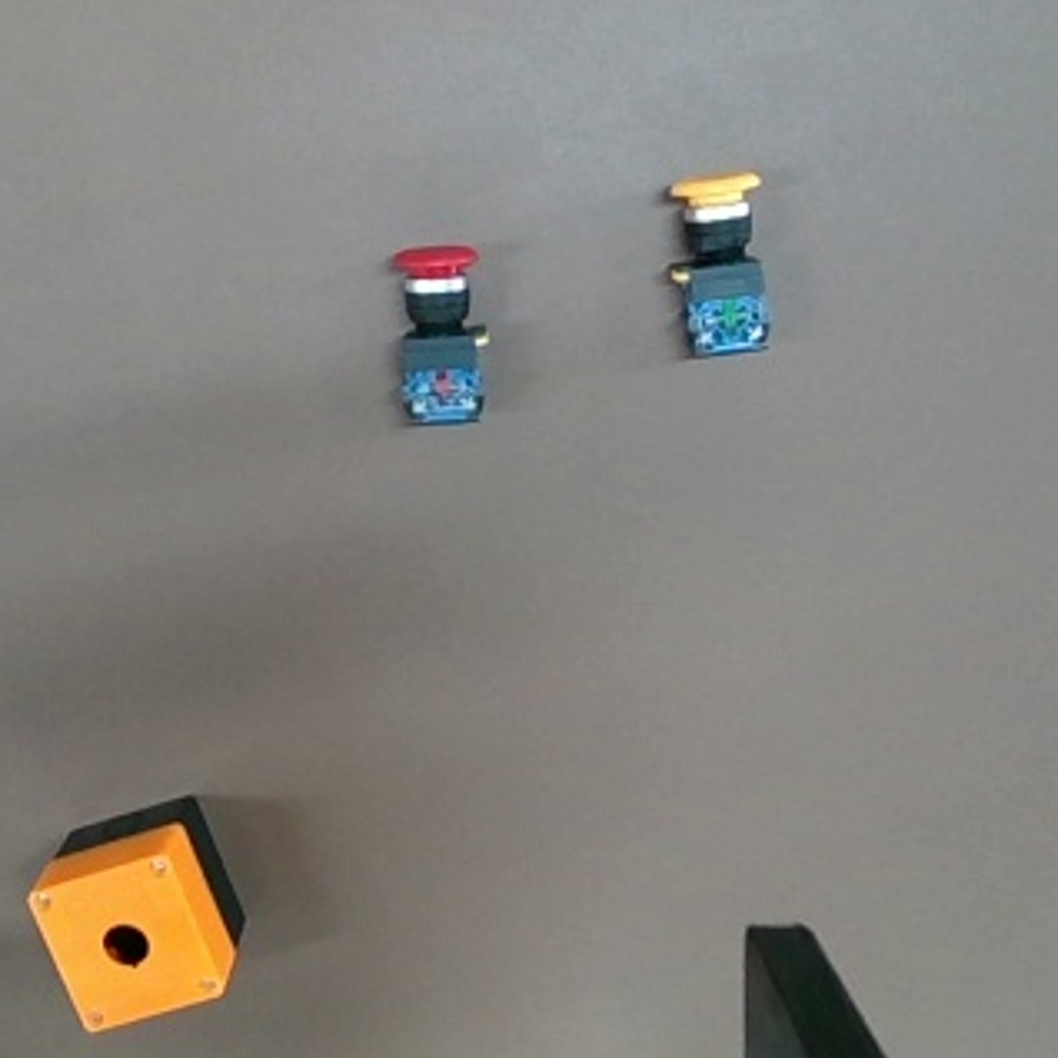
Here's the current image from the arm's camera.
### When the orange box near (x=134, y=909) is moved to the red-capped button, is the motion up or down in the image?
A) down B) up
B

### Which side of the orange box near (x=134, y=909) is the red-capped button on in the image, left or right?
A) right B) left
A

### Does the orange box near (x=134, y=909) span less than 0.18 m in width?
A) Yes B) No
A

